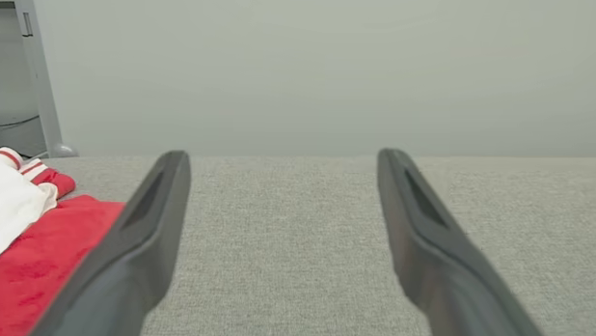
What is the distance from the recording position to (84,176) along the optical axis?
1.428 ft

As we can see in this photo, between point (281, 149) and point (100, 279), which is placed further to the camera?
point (281, 149)

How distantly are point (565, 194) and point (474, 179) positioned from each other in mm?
76

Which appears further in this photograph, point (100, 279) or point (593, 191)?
point (593, 191)

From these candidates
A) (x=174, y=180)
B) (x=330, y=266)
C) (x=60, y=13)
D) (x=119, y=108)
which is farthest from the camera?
(x=119, y=108)

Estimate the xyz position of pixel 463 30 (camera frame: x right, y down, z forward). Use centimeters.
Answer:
(22.5, -18.9, 64.5)

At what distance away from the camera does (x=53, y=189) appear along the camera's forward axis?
1.068 feet

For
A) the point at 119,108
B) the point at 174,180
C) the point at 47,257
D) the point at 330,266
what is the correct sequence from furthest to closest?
the point at 119,108 > the point at 330,266 > the point at 47,257 > the point at 174,180

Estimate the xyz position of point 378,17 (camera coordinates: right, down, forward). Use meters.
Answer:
(0.109, -0.205, 0.634)

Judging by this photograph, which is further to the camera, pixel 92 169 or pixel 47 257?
pixel 92 169

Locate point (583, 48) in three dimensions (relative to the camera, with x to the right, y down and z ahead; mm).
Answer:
(394, -166, 661)

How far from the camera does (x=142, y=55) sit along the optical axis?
0.656 m

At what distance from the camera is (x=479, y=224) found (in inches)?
14.90

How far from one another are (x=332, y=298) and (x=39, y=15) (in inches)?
23.00

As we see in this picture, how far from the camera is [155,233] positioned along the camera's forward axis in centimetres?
8.0

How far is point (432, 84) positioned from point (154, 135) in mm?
425

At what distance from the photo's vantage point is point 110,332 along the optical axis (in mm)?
67

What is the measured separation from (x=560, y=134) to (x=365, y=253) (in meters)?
0.531

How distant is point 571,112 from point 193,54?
1.836 feet

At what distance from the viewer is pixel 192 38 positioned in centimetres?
64.4

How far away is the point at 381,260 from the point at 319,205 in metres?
0.079

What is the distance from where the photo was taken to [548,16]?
0.637 metres

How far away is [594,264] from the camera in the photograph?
13.48 inches
